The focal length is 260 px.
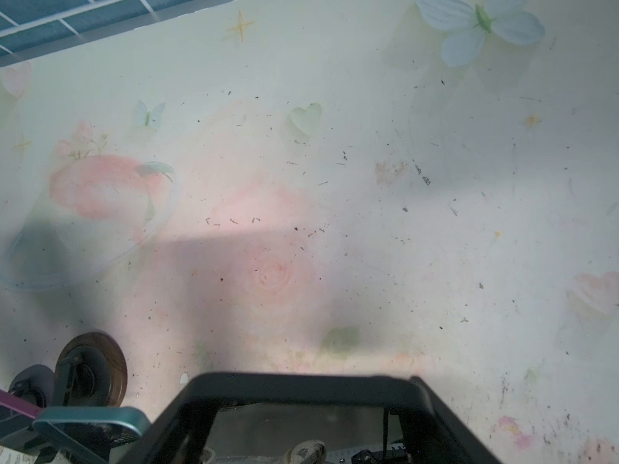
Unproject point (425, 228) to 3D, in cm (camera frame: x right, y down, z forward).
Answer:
(10.8, -0.3, 25.0)

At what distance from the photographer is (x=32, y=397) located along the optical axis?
0.288 m

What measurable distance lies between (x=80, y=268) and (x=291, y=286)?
26.4 centimetres

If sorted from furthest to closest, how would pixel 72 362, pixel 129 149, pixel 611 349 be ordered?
pixel 129 149 > pixel 72 362 > pixel 611 349

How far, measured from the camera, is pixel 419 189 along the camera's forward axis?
0.256 m

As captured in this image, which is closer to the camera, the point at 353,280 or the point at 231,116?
the point at 353,280

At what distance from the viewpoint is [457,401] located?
0.228 m

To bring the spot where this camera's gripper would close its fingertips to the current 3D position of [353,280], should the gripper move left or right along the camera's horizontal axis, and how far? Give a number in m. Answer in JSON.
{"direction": "right", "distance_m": 0.046}

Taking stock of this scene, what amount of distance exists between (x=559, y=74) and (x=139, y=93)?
0.443m

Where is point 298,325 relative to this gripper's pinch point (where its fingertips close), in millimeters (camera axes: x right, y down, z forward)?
(-7, 33, 164)

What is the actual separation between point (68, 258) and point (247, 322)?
24.6 centimetres

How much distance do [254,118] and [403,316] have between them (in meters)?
0.247

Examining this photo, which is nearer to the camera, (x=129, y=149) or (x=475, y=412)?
(x=475, y=412)

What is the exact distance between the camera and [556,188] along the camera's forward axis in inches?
9.37

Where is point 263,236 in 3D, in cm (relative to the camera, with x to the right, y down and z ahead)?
(-4.8, 0.6, 27.3)

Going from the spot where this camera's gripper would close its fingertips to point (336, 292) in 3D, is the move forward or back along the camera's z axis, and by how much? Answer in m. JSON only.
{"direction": "forward", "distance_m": 0.162}

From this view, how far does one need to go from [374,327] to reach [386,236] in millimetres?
81

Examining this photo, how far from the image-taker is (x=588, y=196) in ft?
0.766

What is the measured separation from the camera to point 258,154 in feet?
0.942

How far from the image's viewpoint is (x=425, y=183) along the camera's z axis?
25.5 centimetres

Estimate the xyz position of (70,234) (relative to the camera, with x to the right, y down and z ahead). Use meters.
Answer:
(-0.297, 0.003, 0.316)

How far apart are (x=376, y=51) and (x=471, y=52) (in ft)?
0.291

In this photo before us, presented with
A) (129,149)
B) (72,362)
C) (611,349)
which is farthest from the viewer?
(129,149)

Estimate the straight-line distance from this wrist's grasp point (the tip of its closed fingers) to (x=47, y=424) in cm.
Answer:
14.7

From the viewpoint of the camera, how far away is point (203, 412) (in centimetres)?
8.1

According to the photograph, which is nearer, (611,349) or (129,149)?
(611,349)

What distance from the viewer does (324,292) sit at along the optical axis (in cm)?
25.6
